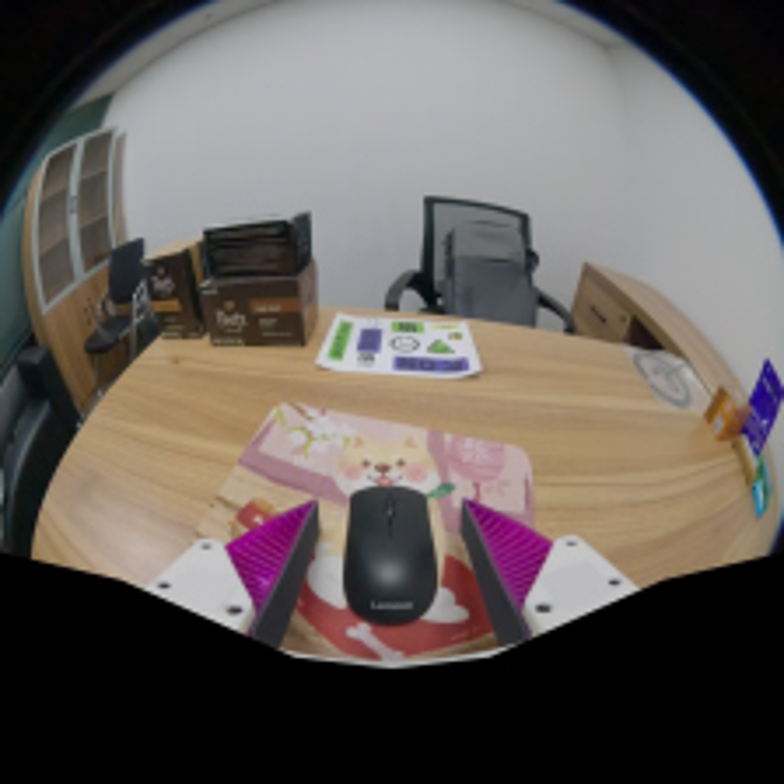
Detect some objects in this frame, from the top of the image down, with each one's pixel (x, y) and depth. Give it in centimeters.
1. black office chair: [442, 215], 99.3 cm
2. black box: [264, 246], 31.1 cm
3. brown cardboard box: [173, 274], 32.9 cm
4. brown cardboard box: [236, 309], 35.5 cm
5. white sticker sheet: [397, 344], 40.7 cm
6. pink cartoon mouse pad: [302, 453], 26.2 cm
7. black computer mouse: [390, 561], 16.3 cm

